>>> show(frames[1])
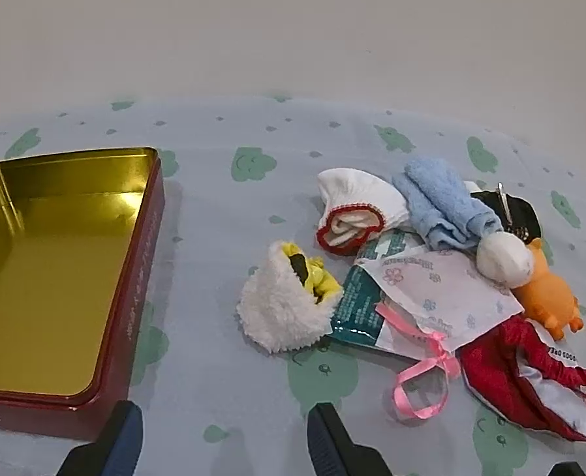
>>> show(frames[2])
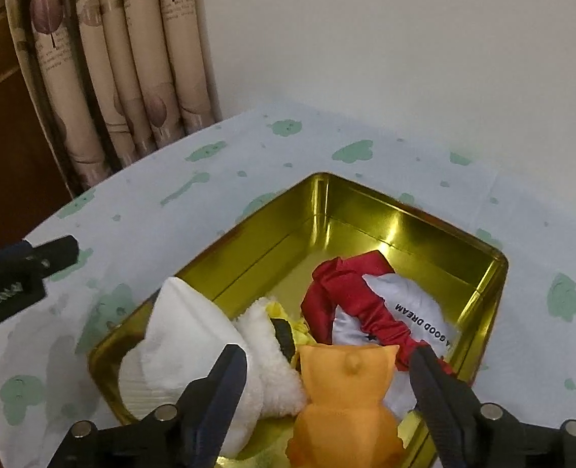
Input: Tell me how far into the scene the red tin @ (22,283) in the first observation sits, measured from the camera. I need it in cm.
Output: That's 26.2 centimeters.
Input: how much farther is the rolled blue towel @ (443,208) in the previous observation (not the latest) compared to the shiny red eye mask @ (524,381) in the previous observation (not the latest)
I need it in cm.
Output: Roughly 6.9 centimeters.
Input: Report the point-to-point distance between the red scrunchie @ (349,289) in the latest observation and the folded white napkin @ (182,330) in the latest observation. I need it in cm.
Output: The distance is about 9.9 centimeters.
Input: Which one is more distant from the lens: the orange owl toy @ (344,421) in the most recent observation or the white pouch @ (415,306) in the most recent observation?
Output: That would be the white pouch.
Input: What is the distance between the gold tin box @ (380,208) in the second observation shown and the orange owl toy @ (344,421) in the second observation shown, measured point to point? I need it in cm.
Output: It's about 17.4 centimeters.
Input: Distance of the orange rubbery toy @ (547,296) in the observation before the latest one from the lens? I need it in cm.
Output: 26.0 centimeters, roughly.
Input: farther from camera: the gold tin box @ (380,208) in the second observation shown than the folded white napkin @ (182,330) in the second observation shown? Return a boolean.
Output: True
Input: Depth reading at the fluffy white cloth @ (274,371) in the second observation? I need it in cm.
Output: Roughly 14.3 centimeters.
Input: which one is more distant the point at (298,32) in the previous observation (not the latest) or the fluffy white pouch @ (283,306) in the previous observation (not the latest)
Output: It would be the point at (298,32) in the previous observation (not the latest).
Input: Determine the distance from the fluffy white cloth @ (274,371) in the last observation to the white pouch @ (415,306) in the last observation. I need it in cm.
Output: My estimate is 10.1 centimeters.
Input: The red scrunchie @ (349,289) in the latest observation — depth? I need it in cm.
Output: I'd say 18.2 centimeters.
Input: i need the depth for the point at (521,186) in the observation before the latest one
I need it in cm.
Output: 44.4 centimeters.
